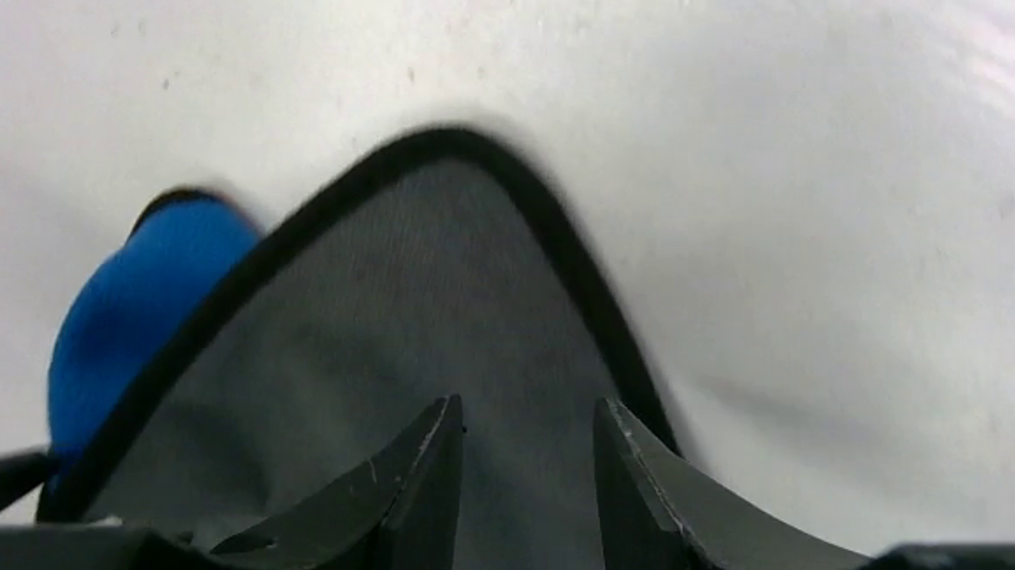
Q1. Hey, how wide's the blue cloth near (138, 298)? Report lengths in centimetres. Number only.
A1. 3.2

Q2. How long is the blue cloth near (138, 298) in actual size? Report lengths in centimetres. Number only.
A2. 9.0

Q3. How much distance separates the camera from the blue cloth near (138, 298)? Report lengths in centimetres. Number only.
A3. 21.9

